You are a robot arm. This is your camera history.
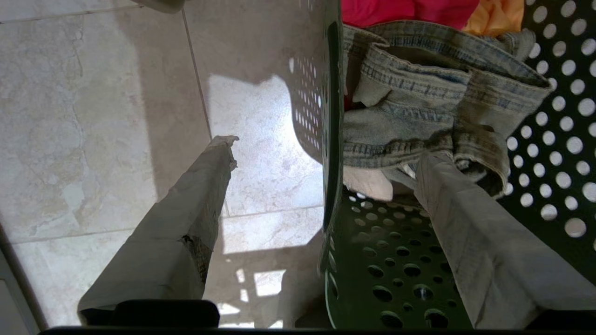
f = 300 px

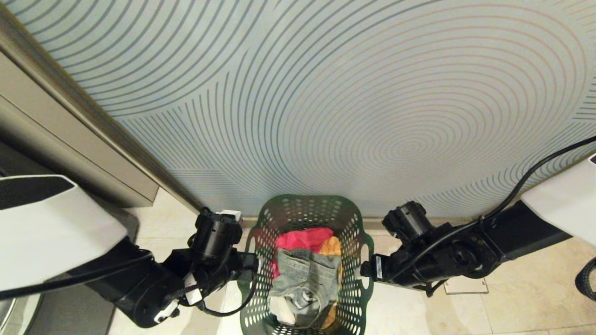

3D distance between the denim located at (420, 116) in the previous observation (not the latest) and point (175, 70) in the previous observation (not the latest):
15 inches
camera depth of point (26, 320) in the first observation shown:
23 inches
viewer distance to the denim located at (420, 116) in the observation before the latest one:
12 inches
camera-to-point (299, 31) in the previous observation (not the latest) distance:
18 inches
